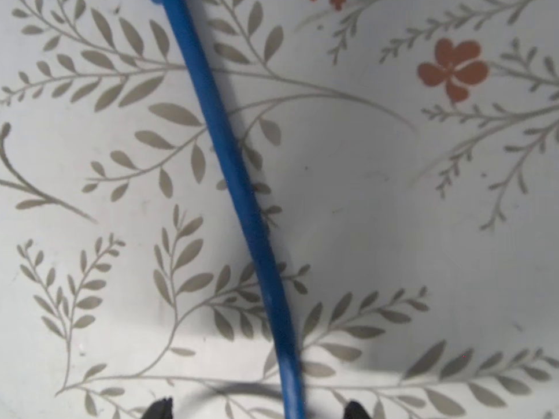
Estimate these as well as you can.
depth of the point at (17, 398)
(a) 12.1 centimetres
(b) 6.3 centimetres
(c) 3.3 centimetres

a

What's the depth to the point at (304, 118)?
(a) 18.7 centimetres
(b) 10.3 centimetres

b

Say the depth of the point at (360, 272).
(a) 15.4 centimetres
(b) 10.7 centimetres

b

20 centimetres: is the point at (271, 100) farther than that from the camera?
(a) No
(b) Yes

a

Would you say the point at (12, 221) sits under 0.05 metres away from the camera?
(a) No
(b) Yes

a

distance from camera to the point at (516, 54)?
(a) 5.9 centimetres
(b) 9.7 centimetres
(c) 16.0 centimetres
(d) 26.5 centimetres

b

